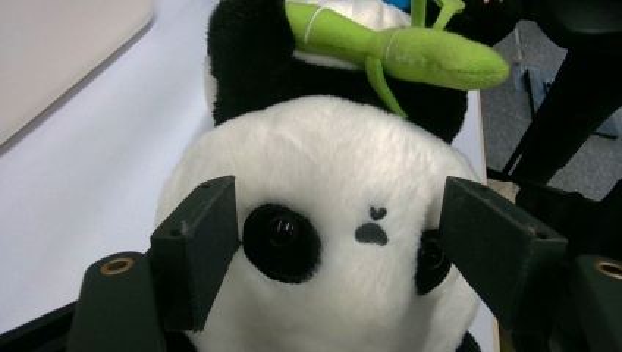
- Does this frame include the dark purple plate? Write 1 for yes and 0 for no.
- 0
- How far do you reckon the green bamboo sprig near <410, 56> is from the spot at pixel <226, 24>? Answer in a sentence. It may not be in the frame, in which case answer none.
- It comes to 7.1 centimeters.
